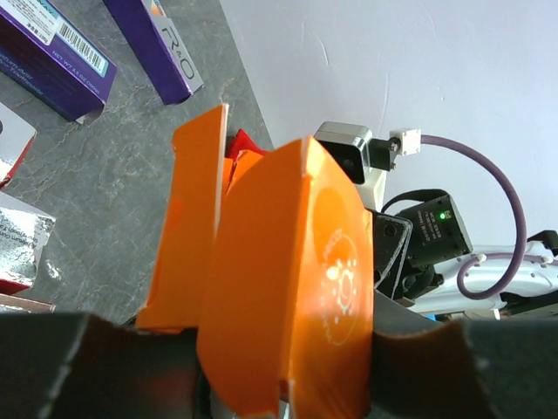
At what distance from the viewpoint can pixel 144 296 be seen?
31.6cm

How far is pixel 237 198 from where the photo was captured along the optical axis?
6.8cm

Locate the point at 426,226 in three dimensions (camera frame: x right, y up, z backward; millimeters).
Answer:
(126, -14, -300)

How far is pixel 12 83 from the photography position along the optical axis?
0.249 m

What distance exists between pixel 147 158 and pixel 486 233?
756 mm

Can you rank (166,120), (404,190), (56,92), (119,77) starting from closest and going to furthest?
(56,92)
(119,77)
(166,120)
(404,190)

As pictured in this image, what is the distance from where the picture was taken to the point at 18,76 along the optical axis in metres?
0.246

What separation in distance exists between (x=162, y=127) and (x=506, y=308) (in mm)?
516

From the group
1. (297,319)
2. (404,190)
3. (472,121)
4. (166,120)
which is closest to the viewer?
(297,319)

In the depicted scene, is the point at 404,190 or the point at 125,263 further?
the point at 404,190

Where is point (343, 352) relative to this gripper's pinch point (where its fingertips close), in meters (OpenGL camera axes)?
(0.013, -0.008, 0.085)

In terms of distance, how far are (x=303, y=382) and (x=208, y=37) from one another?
64.4cm

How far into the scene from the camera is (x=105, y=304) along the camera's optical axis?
27.5 cm

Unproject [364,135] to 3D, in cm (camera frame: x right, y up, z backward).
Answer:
(5.8, 5.4, -24.4)

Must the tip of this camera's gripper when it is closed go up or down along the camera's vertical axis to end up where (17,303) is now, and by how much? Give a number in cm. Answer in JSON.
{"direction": "down", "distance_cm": 3.1}

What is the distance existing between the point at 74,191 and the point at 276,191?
0.884 feet

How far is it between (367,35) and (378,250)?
598 millimetres

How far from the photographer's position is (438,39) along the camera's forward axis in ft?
2.166

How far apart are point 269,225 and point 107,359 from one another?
33 millimetres

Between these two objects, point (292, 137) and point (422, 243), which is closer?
point (422, 243)

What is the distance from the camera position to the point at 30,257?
7.55 inches

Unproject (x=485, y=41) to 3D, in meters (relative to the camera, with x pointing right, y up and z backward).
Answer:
(0.384, 0.323, -0.645)

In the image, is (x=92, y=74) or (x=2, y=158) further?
(x=92, y=74)

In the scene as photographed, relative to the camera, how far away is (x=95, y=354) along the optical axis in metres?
0.036

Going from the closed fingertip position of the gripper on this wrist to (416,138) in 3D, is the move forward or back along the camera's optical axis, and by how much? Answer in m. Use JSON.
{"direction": "forward", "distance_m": 0.114}

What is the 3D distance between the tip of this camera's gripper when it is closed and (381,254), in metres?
0.104

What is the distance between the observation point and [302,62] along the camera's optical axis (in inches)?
28.39
